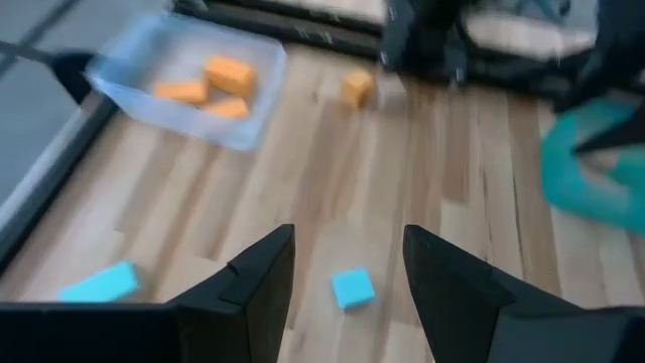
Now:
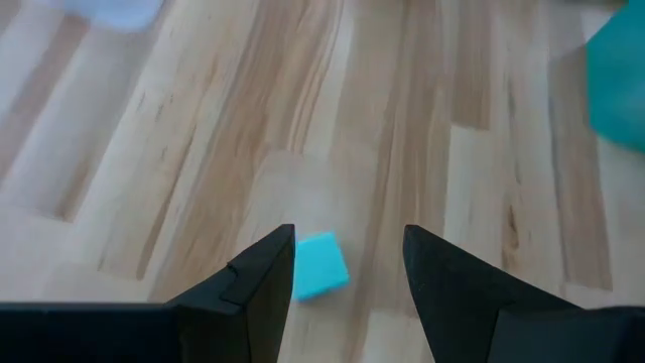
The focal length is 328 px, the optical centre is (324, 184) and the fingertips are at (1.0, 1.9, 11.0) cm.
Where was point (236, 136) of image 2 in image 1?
[304, 213]
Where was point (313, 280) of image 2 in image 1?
[349, 296]
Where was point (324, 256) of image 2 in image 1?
[357, 282]
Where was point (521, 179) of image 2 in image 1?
[492, 239]
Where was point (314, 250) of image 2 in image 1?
[351, 278]
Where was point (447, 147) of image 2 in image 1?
[440, 216]
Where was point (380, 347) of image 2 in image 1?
[398, 347]
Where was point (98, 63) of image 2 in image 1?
[227, 170]
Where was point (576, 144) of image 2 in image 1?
[535, 213]
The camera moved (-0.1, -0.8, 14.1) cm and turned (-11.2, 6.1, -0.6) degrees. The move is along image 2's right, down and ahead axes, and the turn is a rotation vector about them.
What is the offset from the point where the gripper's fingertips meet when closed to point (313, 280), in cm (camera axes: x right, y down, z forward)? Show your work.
In image 1: (349, 296)
Lens distortion: small
Corrected for the turn = (349, 296) rotated by (11.2, -6.1, 0.6) degrees = (313, 228)
Parallax in y = 228 - 280 = -52 px
Pixels from centre = 228 - 184 = 44 px
Depth = (focal length · move down - pixels from centre · move ahead) / parallax = (328 · (-0.8) - 44 · 14.1) / (-52) = (-262.4 - 620.4) / (-52) = -882.8 / (-52) = 17.0 cm
Right of the camera = (x - centre x) · depth / focal length = (313 - 324) · 17.0 / 328 = -0.6 cm
Down from the camera = (y - centre y) · depth / focal length = (280 - 184) · 17.0 / 328 = 5.0 cm
Offset = (right, down, depth) - fingertips = (-0.6, 5.0, 17.0) - (1.0, 1.9, 11.0) = (-1.6, 3.1, 6.0) cm
Is that point where the fingertips would close? no
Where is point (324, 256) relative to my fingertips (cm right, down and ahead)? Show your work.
In image 1: (357, 282)
Lens distortion: small
Corrected for the turn = (357, 282) rotated by (11.2, -6.1, 0.6) degrees = (321, 215)
Parallax in y = 215 - 256 = -41 px
Pixels from centre = 215 - 184 = 31 px
Depth = (focal length · move down - pixels from centre · move ahead) / parallax = (328 · (-0.8) - 31 · 14.1) / (-41) = (-262.4 - 437.1) / (-41) = -699.5 / (-41) = 17.1 cm
Right of the camera = (x - centre x) · depth / focal length = (324 - 324) · 17.1 / 328 = 0.0 cm
Down from the camera = (y - centre y) · depth / focal length = (256 - 184) · 17.1 / 328 = 3.8 cm
Offset = (right, down, depth) - fingertips = (0.0, 3.8, 17.1) - (1.0, 1.9, 11.0) = (-1.0, 1.9, 6.1) cm
Is that point where the fingertips would close? no
